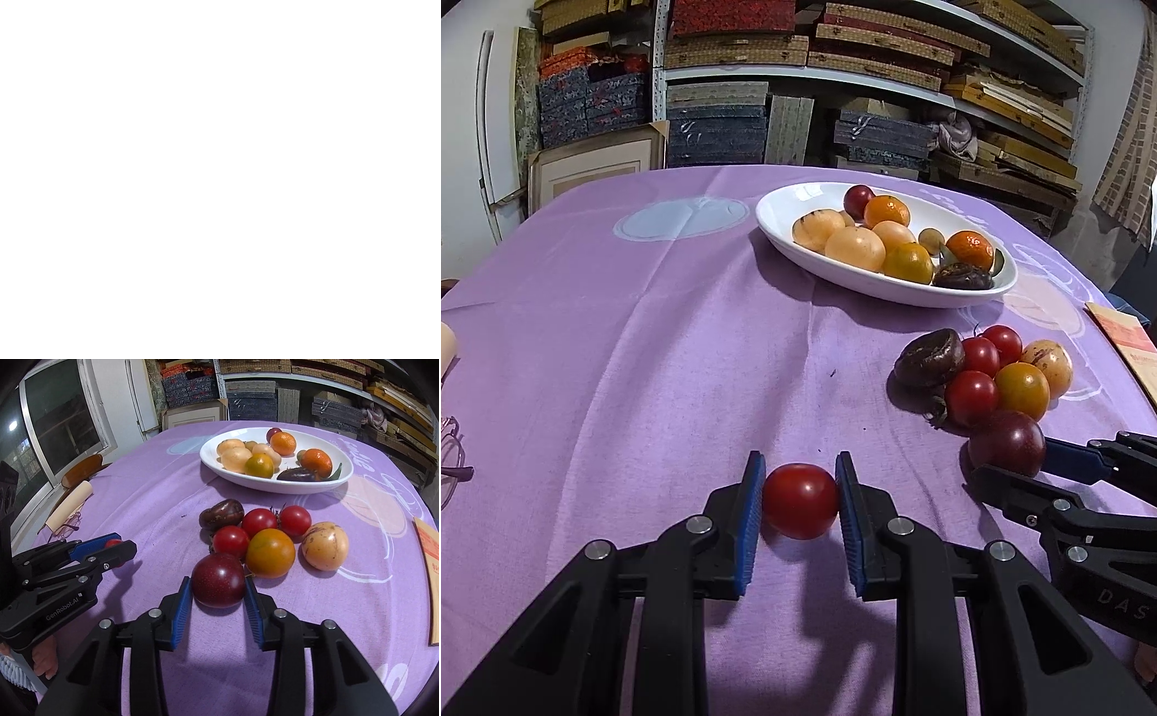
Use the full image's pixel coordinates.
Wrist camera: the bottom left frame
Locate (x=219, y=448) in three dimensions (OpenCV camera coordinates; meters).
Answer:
(0.005, -0.147, 0.243)

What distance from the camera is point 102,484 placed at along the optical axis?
35.0 centimetres

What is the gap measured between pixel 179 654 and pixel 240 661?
0.04m

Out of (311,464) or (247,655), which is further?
(311,464)

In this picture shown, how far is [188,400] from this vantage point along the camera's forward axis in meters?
1.15

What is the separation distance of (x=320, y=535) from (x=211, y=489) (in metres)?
0.16

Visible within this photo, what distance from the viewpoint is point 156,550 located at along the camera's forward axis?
173mm

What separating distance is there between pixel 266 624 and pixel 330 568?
0.276ft

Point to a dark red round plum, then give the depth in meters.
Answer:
[218,580], 0.108 meters

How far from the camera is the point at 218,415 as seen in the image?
1.07m

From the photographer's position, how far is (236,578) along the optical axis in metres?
0.11

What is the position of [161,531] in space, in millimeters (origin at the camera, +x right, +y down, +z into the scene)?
(-64, -11, 190)

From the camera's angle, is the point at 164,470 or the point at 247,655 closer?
the point at 247,655

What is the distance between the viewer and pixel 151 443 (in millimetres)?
515

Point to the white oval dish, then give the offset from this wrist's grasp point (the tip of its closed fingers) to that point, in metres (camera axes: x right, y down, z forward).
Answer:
(276, 484), offset (0.063, -0.095, 0.033)

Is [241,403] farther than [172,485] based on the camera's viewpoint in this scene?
Yes

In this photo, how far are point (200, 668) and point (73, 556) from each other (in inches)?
5.81

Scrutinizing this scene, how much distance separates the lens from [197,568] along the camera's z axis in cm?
11.9

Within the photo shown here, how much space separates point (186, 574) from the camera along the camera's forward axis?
14.9cm
